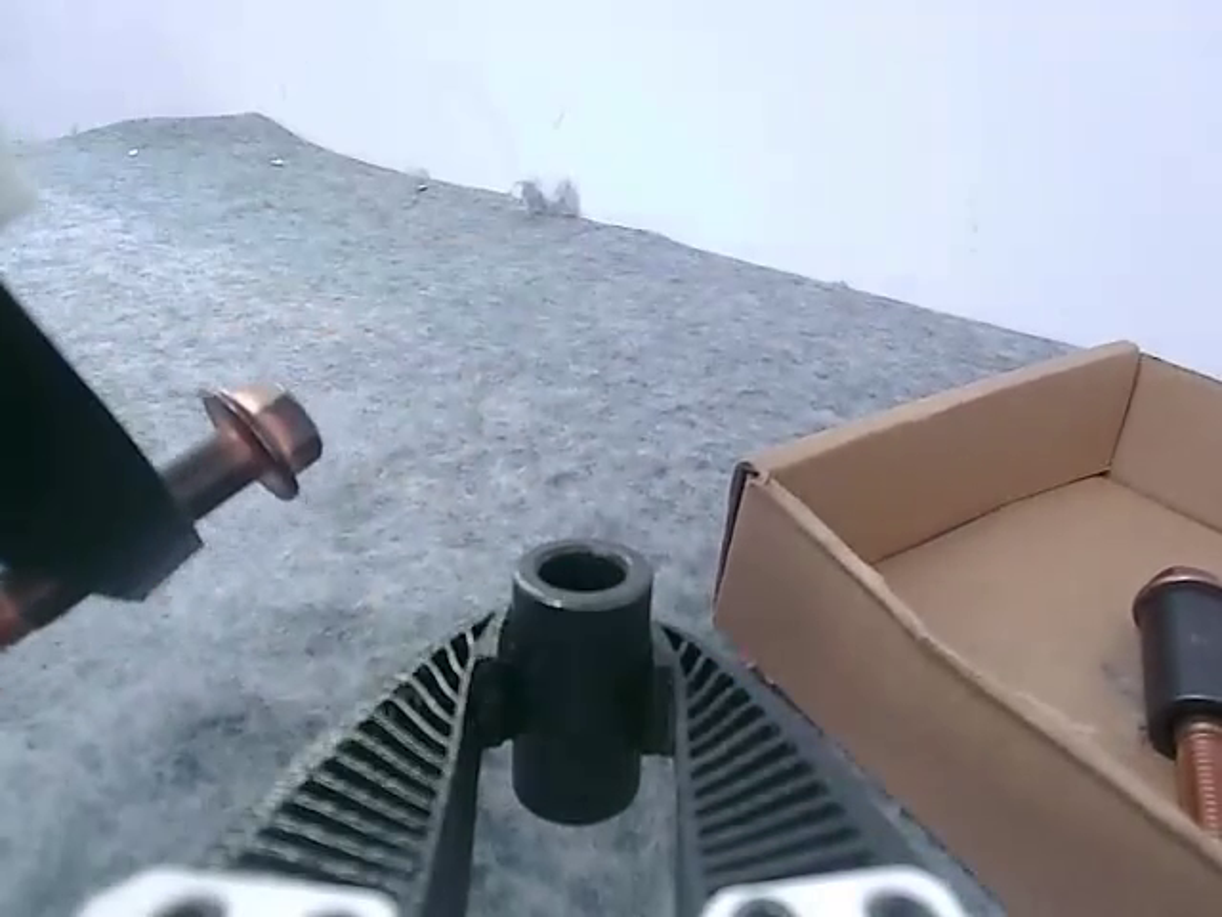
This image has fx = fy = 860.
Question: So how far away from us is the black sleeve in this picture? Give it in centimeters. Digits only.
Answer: 10.4

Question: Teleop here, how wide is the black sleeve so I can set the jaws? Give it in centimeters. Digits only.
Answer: 1.9

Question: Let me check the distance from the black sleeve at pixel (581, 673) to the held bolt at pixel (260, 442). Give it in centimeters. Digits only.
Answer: 5.8

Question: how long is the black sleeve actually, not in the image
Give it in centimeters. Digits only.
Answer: 3.8

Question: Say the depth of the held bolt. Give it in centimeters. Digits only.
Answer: 12.4

